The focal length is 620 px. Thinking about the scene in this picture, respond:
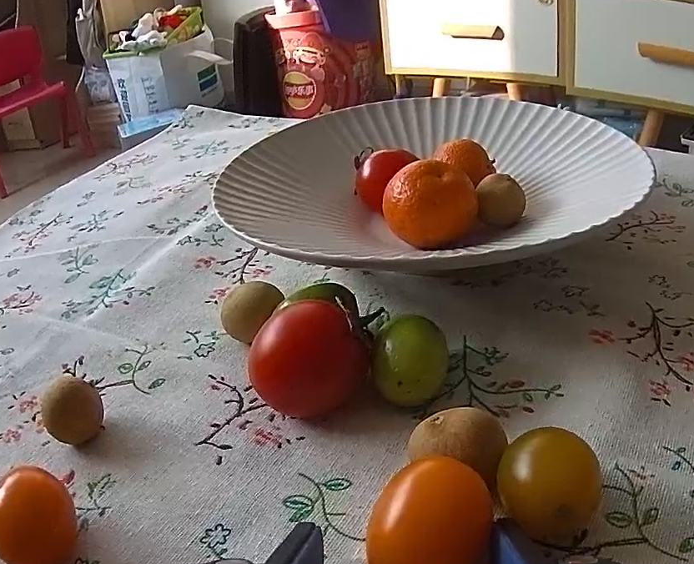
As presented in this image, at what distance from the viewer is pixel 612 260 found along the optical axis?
275 millimetres

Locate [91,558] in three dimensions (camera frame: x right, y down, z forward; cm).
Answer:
(-8.3, 8.3, 17.0)

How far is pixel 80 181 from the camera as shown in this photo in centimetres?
49.1

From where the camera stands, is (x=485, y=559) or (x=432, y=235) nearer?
(x=485, y=559)

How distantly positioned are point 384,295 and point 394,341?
0.065 meters

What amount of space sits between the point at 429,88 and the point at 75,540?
4.301 feet

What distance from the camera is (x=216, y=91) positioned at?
67.71 inches

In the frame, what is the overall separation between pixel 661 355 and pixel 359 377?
0.378 feet

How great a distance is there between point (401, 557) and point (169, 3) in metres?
2.073

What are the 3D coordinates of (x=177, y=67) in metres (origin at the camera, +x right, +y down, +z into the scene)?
(-0.468, -0.599, 1.602)

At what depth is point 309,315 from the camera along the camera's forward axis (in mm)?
204

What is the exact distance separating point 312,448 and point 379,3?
4.015 feet

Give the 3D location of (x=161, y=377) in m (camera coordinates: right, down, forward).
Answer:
(-0.076, 0.037, 0.244)

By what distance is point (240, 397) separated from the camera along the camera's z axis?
8.95 inches

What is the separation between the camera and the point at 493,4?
111.3 centimetres

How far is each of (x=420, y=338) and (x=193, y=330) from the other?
0.381 ft

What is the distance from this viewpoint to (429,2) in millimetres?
1180

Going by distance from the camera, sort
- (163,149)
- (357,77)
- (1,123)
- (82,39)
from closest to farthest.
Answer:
(163,149)
(357,77)
(82,39)
(1,123)

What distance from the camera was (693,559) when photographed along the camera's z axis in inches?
5.31

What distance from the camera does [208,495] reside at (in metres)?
0.188

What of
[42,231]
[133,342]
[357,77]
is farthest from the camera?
[357,77]

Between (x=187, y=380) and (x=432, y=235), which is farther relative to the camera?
(x=432, y=235)

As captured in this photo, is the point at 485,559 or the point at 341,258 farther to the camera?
the point at 341,258
